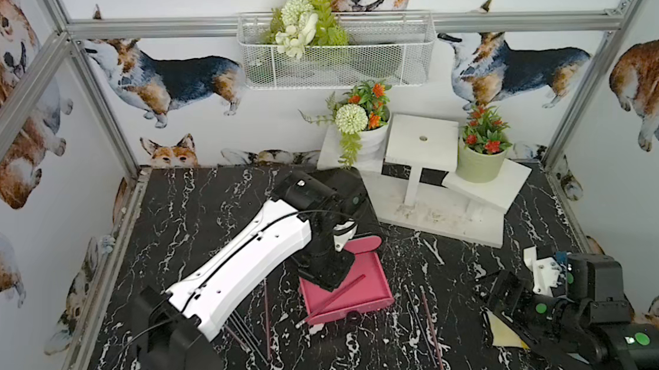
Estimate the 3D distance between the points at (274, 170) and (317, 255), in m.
0.615
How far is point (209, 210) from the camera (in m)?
1.148
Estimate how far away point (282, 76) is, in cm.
90.9
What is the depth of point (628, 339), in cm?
51.6
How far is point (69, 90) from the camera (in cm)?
98.6
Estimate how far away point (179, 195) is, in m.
1.180
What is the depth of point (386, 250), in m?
1.059
